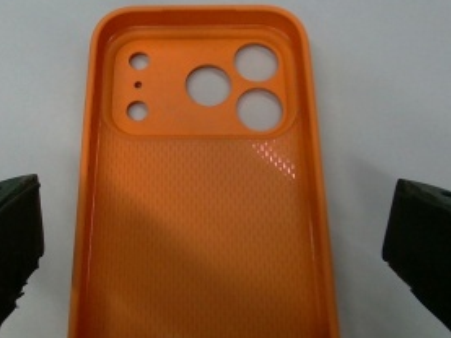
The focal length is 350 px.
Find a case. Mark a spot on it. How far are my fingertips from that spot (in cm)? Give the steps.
Where the fingertips would meet: pixel (205, 187), depth ≈ 11.2 cm
Case: pixel (207, 210), depth ≈ 11.4 cm
Ahead = object depth − fingertip depth = 11.4 − 11.2 = 0.2 cm
Right of the fingertips ≈ 0.1 cm
Down from the fingertips ≈ 0.7 cm
Total distance = √(ahead² + right² + down²) = √(0.2² + 0.1² + 0.7²) = 0.7 cm
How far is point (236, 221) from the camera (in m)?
0.113
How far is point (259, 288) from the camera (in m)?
0.107
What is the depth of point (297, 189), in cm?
11.5
